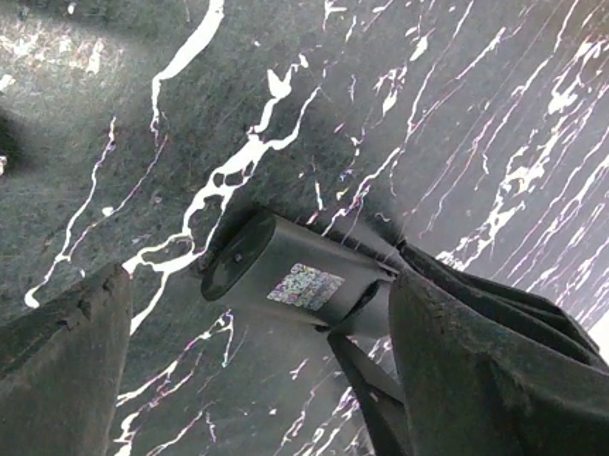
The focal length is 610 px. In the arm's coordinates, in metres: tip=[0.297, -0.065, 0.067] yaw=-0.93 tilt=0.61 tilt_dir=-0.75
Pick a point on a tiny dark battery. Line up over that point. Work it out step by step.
Tiny dark battery: at (284, 273)
Going straight down, the gripper lands at: (159, 159)
Offset right in the picture ≈ 0.035 m
Offset up in the picture ≈ -0.061 m
Picture right, in the arm's axes = (cos(yaw), sin(yaw)) = (cos(-0.93), sin(-0.93)) = (0.598, -0.802)
Picture up, in the arm's axes = (-sin(yaw), cos(yaw)) = (0.802, 0.598)
Move = offset right * picture right + offset up * picture up = 0.035 * (0.598, -0.802) + (-0.061) * (0.802, 0.598) = (-0.028, -0.065) m
Goal = tip + move = (0.297, -0.065) + (-0.028, -0.065) = (0.269, -0.130) m
Distance to move = sqrt((-0.028)^2 + (-0.065)^2) = 0.071 m
Lined up already (within 0.02 m)? 0.071 >= 0.02, so no
